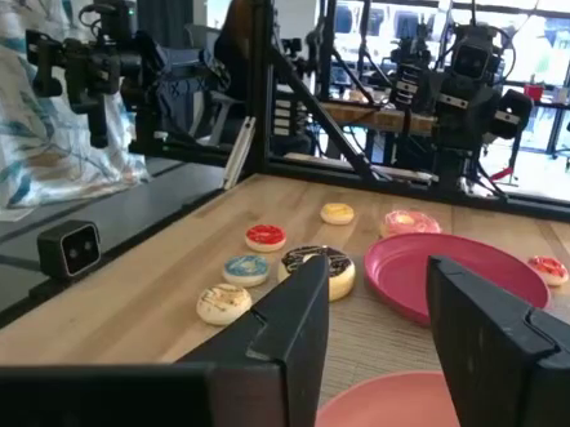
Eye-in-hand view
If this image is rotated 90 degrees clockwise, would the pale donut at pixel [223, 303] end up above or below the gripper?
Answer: above
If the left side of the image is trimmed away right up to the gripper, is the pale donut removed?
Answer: yes
